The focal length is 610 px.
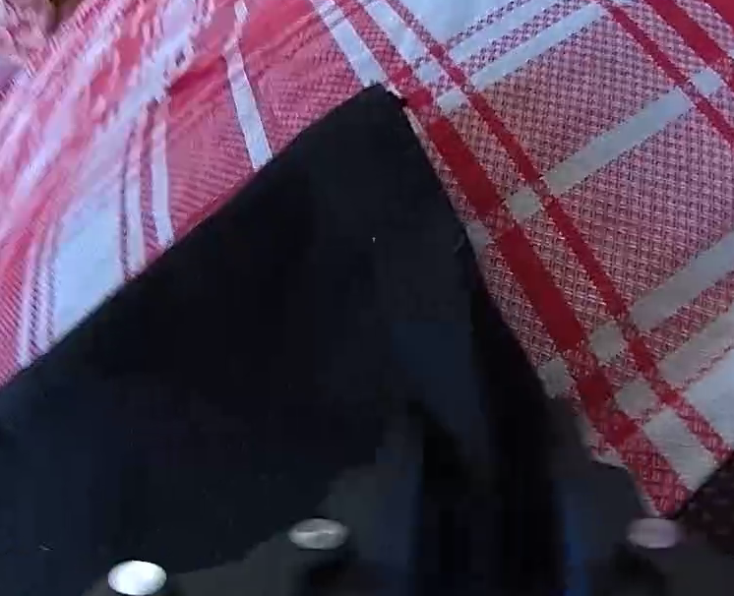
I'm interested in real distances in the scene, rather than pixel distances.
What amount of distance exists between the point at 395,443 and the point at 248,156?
12.0 centimetres

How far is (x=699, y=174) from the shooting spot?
0.392 ft

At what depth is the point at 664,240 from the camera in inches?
4.71

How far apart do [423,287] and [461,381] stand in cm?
2.4

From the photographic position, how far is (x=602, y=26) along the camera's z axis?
14.3cm

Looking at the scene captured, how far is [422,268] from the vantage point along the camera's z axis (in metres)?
0.13

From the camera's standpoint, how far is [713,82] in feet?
0.41

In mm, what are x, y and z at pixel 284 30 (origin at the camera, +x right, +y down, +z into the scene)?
(-37, -109, 233)

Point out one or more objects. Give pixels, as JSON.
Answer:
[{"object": "pants", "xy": [234, 329]}]

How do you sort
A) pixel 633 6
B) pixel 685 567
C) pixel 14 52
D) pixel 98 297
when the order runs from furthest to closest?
pixel 14 52 > pixel 98 297 > pixel 633 6 > pixel 685 567

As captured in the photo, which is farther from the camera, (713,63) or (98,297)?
(98,297)

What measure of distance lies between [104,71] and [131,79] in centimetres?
14.0

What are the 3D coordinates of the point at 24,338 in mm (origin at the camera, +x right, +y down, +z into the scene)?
(-145, 19, 224)

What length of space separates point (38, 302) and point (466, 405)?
20.0 cm

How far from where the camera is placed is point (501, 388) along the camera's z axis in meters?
0.12

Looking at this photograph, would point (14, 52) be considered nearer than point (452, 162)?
No

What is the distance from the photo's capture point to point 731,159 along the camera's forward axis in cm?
11.7

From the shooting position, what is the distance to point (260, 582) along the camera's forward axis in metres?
0.07
